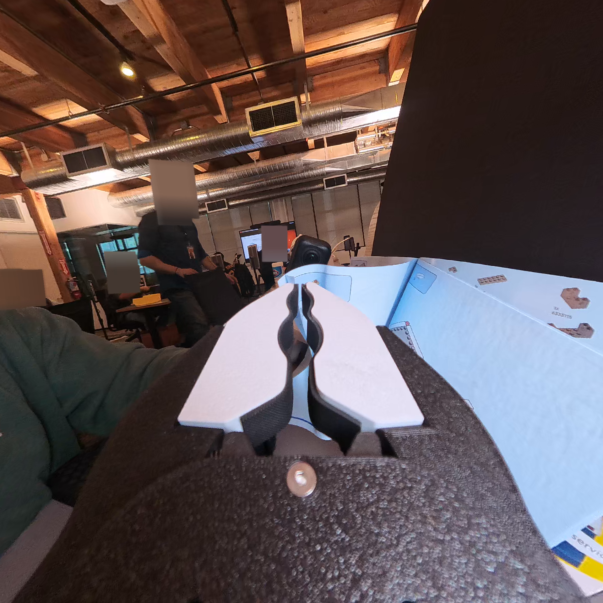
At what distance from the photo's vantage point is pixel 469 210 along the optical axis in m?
0.199

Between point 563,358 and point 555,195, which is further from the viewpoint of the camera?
point 555,195

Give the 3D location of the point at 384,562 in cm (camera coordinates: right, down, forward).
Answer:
(1.3, 4.1, 4.0)

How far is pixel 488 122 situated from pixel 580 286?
0.484ft

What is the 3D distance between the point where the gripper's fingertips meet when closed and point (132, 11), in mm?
3195

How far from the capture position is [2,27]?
2111 millimetres

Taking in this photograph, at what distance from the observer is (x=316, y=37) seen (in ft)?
9.747

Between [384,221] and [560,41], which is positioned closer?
[560,41]

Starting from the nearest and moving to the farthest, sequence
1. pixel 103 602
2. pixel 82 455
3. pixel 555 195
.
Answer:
pixel 103 602
pixel 555 195
pixel 82 455

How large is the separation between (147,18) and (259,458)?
10.916 ft

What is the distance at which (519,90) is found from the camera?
0.169 metres

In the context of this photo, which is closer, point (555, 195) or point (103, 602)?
point (103, 602)

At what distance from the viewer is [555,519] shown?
11.1 cm

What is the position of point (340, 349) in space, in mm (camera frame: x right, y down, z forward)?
(13, 16, 85)

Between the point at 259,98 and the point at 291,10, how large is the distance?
1.806 metres

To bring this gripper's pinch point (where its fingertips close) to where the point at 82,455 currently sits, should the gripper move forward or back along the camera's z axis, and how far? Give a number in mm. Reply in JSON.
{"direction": "forward", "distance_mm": 309}

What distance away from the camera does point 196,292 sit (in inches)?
49.97

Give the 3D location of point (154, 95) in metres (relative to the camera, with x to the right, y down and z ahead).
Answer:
(-1.537, -2.157, 2.654)

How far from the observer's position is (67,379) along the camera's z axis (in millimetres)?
369

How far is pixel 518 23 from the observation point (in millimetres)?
176

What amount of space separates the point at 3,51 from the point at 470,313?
3.800m

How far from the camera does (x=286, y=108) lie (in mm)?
3200

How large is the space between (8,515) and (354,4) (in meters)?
4.213

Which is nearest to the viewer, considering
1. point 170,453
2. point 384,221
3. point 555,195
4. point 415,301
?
point 170,453

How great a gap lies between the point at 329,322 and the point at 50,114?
5421 mm

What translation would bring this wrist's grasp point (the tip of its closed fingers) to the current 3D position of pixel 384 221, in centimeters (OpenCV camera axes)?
(11.5, -10.1, 20.2)

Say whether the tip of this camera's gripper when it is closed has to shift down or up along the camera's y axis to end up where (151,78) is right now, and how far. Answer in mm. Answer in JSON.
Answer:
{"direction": "up", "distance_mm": 2790}
